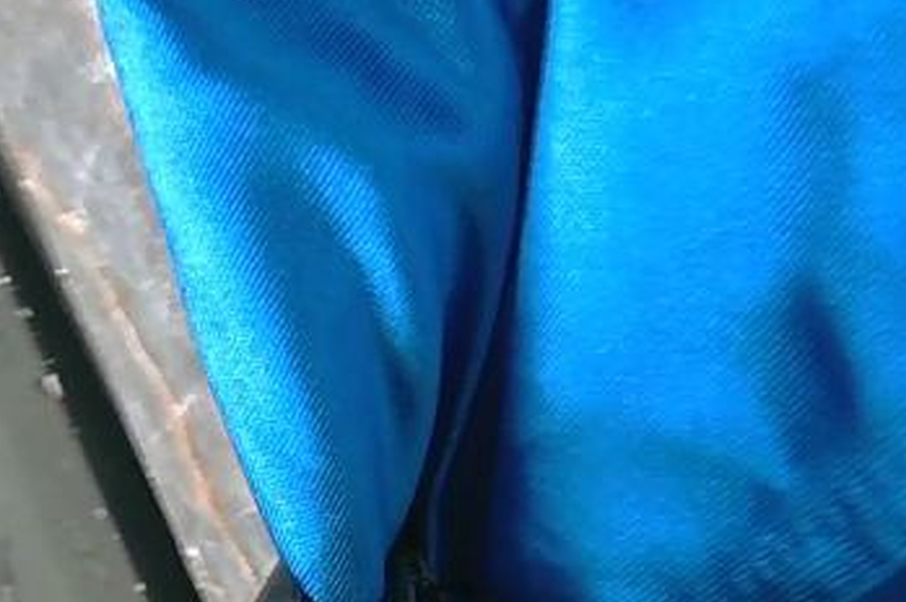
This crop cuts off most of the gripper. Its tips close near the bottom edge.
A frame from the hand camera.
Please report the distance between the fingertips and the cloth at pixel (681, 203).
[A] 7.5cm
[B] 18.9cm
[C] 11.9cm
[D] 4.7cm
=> [A]
